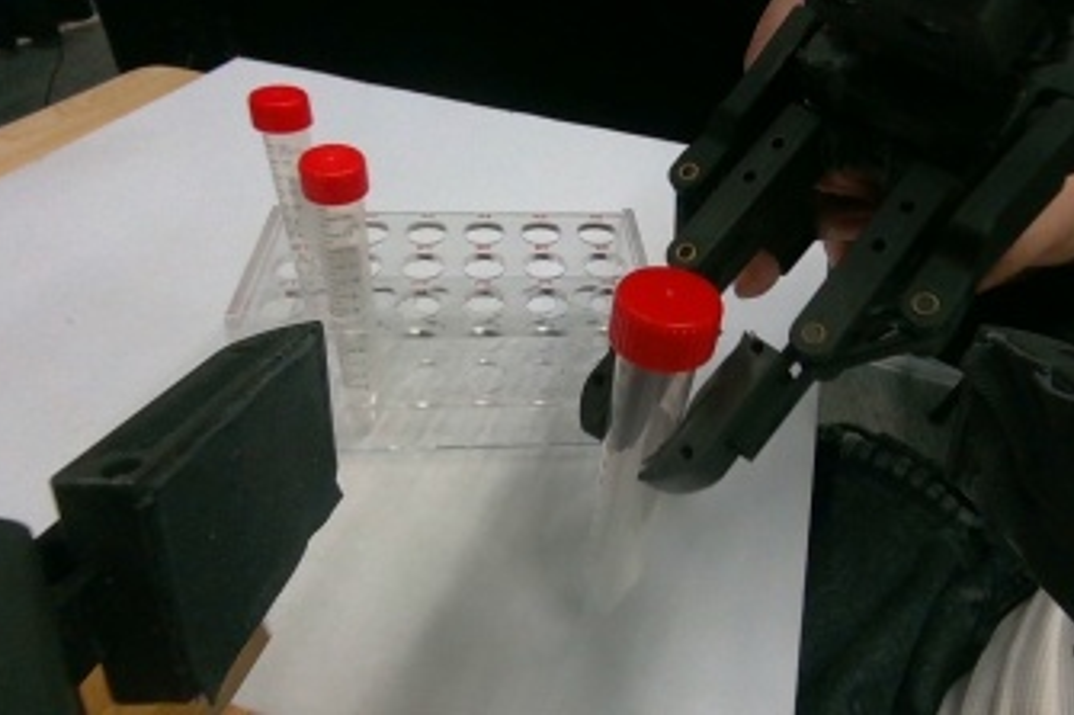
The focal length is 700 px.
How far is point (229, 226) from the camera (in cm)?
40.7
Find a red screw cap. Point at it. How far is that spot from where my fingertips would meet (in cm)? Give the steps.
Where the fingertips would meet: at (636, 377), depth ≈ 11.4 cm
Red screw cap: at (335, 174), depth ≈ 21.4 cm
Forward = object depth - fingertip depth = 21.4 - 11.4 = 10.0 cm
Right of the fingertips ≈ -8.4 cm
Down from the fingertips ≈ -5.6 cm
Straight-line distance = √(forward² + right² + down²) = √(10.0² + (-8.4)² + (-5.6)²) = 14.2 cm
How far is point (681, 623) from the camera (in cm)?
24.3
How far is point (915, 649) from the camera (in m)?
0.28
